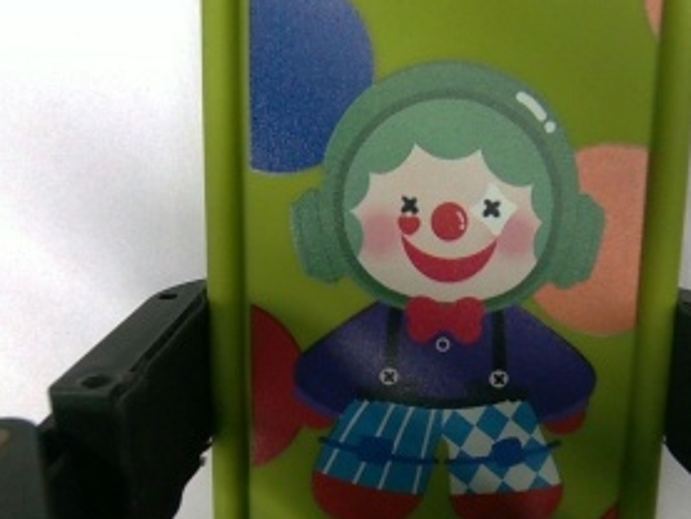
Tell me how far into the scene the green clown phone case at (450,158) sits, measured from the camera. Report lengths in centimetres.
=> 7 cm, roughly.
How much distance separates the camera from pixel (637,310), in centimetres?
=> Somewhere near 7 cm.
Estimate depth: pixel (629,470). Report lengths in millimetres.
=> Close to 76 mm.
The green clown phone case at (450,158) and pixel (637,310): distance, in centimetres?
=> It comes to 3 cm.
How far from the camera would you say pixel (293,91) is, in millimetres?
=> It's about 73 mm away.
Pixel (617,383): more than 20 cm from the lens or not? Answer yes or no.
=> no
